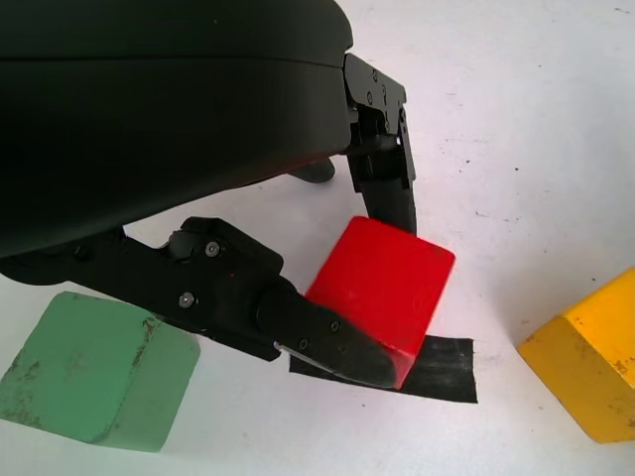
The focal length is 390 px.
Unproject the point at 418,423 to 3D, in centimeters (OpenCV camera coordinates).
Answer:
(4.8, 9.0, 18.3)

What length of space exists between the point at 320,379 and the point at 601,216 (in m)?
0.19

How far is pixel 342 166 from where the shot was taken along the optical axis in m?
0.25

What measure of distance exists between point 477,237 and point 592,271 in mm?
65

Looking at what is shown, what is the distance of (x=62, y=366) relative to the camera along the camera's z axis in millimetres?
145

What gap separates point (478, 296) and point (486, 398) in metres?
0.05

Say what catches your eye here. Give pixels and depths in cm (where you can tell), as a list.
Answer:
- red block (382, 283)
- black tape (442, 365): 19.5 cm

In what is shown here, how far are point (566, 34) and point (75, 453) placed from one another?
406mm

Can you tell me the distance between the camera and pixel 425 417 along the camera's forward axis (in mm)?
184

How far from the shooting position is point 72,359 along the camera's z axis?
5.75 inches

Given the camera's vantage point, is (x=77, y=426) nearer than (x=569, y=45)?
Yes

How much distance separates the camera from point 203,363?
7.68 inches

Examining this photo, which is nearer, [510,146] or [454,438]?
[454,438]

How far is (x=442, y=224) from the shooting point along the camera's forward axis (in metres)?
0.23

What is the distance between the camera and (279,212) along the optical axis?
0.756ft

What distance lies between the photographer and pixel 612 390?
15.4cm

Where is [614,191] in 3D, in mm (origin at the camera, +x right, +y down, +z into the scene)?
(183, -26, 237)

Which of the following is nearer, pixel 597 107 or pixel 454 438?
pixel 454 438
